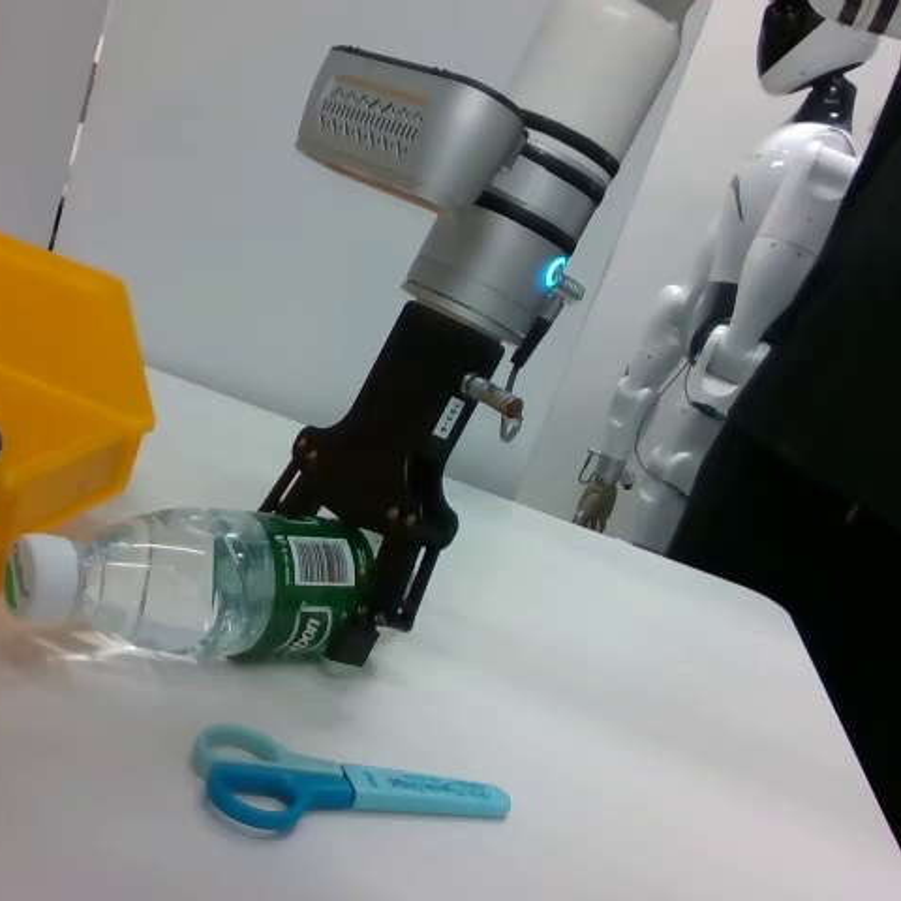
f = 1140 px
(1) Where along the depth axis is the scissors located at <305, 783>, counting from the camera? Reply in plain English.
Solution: Roughly 0.396 m from the viewpoint.
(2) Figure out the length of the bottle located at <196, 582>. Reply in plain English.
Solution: 0.148 m, roughly.
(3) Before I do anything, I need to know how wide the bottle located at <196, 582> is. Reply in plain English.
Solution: Just about 0.057 m.
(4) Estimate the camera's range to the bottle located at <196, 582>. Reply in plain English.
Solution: Around 0.435 m.
